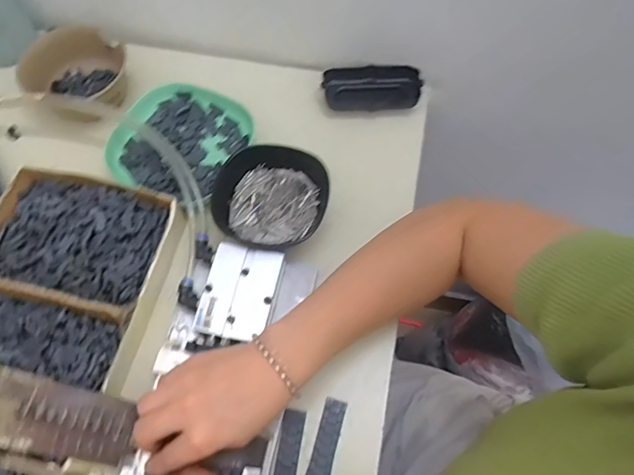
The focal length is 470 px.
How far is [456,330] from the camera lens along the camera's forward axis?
0.963 m

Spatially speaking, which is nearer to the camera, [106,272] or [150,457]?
[150,457]

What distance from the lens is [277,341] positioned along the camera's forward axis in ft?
1.140

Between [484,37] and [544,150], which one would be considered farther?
[544,150]

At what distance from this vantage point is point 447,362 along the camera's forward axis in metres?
0.977

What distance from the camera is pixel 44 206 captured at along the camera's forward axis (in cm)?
46.5

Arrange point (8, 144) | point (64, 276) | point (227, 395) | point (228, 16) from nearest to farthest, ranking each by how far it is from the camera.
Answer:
point (227, 395), point (64, 276), point (8, 144), point (228, 16)

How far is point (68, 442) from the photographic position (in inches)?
13.82

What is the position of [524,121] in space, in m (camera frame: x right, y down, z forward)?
(0.168, -0.094, 0.382)

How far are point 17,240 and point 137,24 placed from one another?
39.7cm

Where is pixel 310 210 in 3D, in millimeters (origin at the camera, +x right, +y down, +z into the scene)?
(-6, -26, 458)

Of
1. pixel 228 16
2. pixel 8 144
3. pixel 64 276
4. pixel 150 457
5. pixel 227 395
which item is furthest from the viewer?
pixel 228 16

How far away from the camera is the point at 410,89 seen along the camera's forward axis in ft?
1.713

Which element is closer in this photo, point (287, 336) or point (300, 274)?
point (287, 336)

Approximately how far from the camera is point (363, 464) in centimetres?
38.9

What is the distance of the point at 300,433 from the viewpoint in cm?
39.7

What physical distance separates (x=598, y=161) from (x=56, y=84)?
1.845ft

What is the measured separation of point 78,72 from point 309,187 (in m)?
0.323

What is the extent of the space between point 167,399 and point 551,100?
34.9 cm

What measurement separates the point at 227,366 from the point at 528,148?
306 millimetres

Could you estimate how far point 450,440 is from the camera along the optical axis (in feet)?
1.710

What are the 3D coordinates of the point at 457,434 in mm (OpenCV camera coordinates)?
(155, 217, 522)

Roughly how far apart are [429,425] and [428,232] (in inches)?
10.21
